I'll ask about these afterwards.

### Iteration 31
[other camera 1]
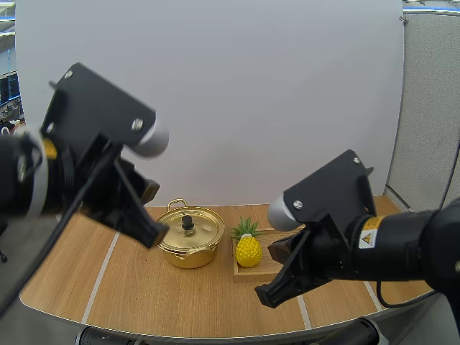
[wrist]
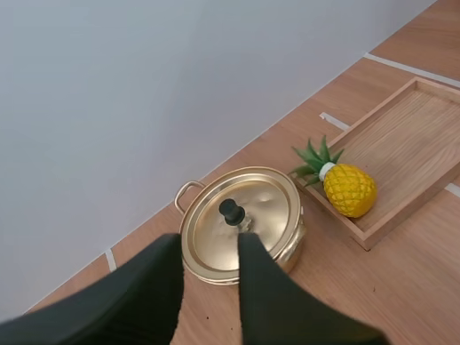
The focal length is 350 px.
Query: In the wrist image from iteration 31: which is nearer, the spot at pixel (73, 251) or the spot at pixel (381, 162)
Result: spot at pixel (381, 162)
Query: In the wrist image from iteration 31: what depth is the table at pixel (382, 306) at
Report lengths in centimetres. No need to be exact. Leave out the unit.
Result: 36

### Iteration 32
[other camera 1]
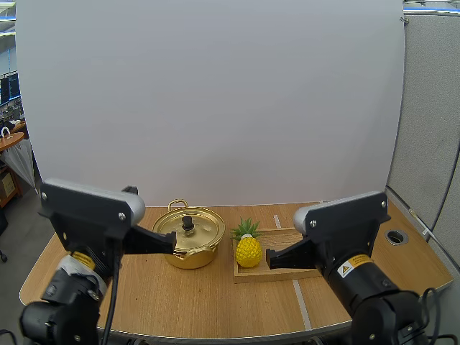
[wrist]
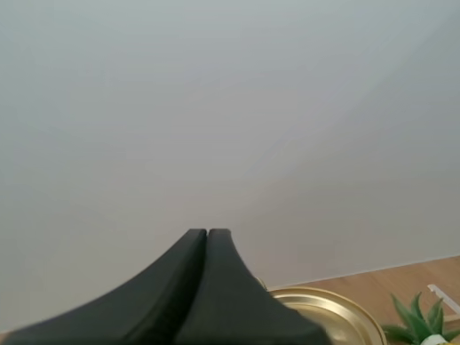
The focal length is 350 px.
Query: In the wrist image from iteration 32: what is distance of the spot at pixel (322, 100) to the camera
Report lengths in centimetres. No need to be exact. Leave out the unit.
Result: 46

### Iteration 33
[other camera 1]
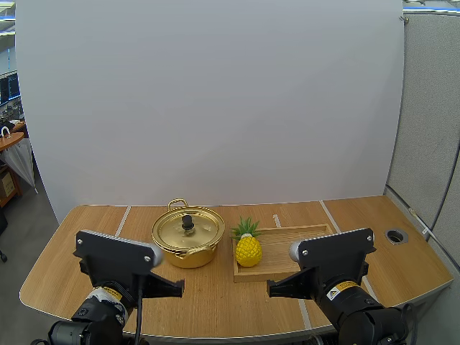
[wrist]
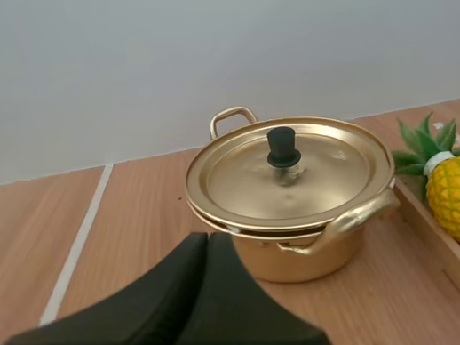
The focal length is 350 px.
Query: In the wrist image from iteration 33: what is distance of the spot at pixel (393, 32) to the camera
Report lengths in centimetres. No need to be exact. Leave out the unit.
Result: 43
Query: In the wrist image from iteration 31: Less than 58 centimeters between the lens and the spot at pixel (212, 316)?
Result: yep
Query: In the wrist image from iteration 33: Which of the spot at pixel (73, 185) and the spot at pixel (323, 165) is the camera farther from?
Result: spot at pixel (73, 185)
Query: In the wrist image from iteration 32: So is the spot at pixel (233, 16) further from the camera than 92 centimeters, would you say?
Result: nope
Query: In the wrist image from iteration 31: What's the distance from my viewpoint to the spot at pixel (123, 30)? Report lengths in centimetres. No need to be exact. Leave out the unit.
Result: 45
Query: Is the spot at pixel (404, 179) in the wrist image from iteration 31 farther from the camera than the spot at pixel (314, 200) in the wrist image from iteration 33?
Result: yep
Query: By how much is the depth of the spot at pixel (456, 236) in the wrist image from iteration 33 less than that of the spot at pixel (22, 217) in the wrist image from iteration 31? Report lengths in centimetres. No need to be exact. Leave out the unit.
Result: 28
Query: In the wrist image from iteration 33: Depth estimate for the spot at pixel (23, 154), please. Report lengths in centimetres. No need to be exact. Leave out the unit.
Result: 48
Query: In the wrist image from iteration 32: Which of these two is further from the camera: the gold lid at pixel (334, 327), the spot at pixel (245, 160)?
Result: spot at pixel (245, 160)
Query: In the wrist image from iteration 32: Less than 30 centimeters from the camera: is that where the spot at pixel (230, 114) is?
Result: nope
